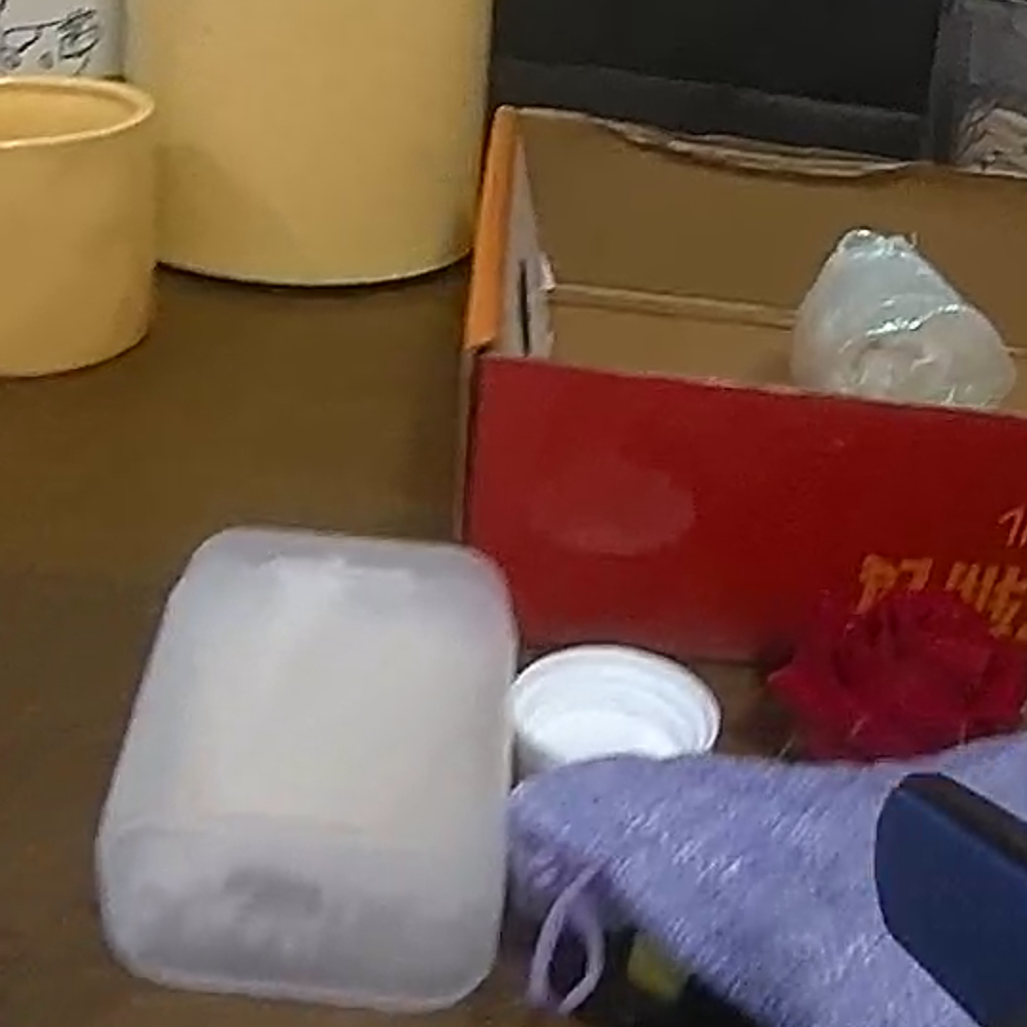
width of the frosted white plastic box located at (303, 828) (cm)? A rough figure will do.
About 6 centimeters.

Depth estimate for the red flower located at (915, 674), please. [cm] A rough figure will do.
Close to 27 centimeters.

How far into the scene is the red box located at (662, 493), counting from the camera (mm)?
297 millimeters from the camera.

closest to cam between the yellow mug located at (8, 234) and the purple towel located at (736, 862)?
The purple towel is closer to the camera.

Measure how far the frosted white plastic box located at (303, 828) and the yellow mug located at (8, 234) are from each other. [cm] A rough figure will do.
Roughly 26 centimeters in a straight line.

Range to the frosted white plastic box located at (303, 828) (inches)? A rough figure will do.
About 8 inches.

